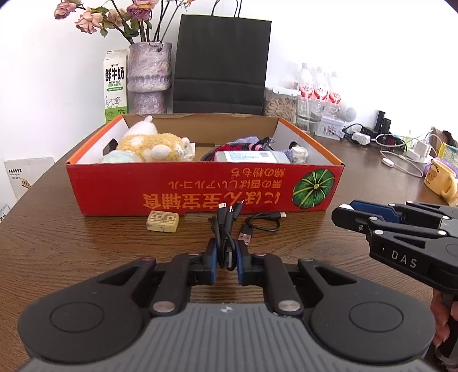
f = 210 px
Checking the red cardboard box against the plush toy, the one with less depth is the red cardboard box.
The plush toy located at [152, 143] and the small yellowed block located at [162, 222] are 11.5 centimetres apart.
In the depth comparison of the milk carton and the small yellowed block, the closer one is the small yellowed block.
